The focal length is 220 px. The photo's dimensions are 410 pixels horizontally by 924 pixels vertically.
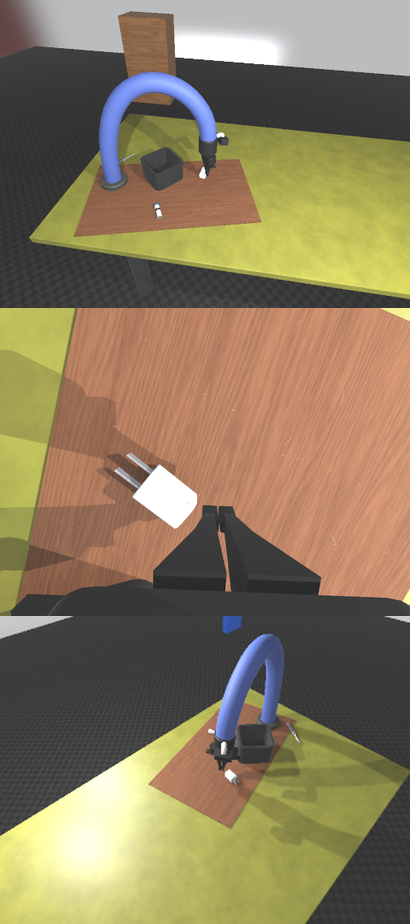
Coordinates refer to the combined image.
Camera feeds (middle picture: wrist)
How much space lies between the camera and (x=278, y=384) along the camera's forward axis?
146 mm

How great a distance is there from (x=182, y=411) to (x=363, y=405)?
0.416 feet

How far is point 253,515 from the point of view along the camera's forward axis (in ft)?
0.538

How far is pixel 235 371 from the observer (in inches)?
5.64

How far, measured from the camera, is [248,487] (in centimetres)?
15.9

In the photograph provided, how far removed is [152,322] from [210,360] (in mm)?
43

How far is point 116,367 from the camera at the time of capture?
0.457 feet

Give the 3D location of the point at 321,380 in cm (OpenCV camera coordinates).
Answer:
(7.9, -5.6, 14.7)

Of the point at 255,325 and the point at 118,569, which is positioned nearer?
the point at 255,325

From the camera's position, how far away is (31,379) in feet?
0.462

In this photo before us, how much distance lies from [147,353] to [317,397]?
0.386ft

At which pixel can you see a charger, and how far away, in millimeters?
[162,493], 130 millimeters

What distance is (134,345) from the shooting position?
137 mm

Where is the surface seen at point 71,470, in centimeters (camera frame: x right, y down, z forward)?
(-9.3, 0.6, 15.1)

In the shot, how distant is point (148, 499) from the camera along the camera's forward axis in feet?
0.427

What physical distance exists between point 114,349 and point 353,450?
17.8cm
